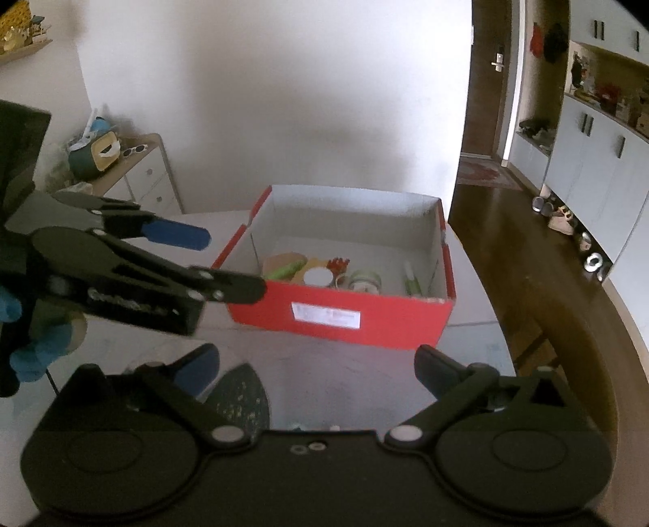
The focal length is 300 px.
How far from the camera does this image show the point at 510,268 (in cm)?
150.0

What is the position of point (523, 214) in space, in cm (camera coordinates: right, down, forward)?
(157.2, -47.4, 187.5)

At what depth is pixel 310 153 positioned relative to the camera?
1.165 metres

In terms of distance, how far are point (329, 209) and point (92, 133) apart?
104.9cm

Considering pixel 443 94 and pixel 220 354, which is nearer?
pixel 220 354

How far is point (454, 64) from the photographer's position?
844 millimetres

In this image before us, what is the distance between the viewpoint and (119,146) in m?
0.917

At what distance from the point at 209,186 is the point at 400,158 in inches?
33.47

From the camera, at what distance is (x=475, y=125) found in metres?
2.330

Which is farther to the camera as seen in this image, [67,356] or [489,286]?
[489,286]

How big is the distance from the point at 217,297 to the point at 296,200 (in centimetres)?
36.5

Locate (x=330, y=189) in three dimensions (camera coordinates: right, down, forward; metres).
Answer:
(0.022, -0.137, 0.465)

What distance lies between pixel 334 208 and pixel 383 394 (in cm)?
29.9

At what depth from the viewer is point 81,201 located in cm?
15.8

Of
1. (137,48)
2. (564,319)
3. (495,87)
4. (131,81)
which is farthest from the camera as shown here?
(495,87)

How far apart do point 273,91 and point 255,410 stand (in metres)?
1.080

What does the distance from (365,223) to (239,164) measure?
0.910 metres

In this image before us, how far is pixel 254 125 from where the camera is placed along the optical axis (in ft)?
3.547

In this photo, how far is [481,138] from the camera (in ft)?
7.951

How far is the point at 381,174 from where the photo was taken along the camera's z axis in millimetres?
1219

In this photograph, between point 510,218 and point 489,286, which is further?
point 510,218

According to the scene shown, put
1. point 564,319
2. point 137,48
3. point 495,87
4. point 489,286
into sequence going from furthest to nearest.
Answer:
point 495,87
point 489,286
point 137,48
point 564,319

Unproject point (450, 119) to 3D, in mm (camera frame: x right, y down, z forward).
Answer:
(537, -629, 1011)
